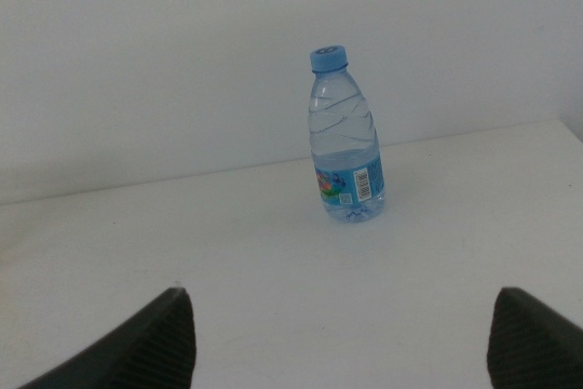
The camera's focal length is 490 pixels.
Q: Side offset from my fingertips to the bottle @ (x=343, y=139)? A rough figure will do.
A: 0.02 metres to the right or so.
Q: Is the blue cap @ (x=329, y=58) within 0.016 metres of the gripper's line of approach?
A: no
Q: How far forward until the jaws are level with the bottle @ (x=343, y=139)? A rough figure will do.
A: About 0.34 metres.
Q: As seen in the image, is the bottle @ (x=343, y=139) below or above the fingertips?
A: The bottle @ (x=343, y=139) appears above the fingertips in the image.
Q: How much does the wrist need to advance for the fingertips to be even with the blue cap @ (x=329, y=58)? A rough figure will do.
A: 0.34 metres forward.
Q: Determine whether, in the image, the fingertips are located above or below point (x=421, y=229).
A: The fingertips appear below point (x=421, y=229) in the image.
